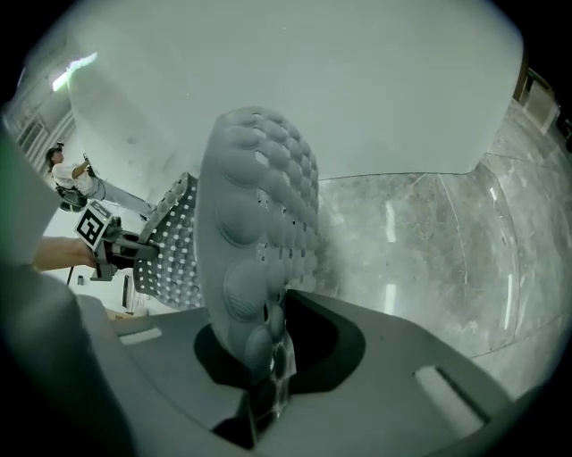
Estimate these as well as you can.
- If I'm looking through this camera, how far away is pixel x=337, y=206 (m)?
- around 0.237 metres
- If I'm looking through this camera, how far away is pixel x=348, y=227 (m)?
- around 0.216 metres
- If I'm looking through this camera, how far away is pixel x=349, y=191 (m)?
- around 0.233 metres
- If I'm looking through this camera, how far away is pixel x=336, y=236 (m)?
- around 0.221 metres
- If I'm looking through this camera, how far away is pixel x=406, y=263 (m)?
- around 0.154 metres
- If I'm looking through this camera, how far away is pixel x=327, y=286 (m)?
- around 0.202 metres
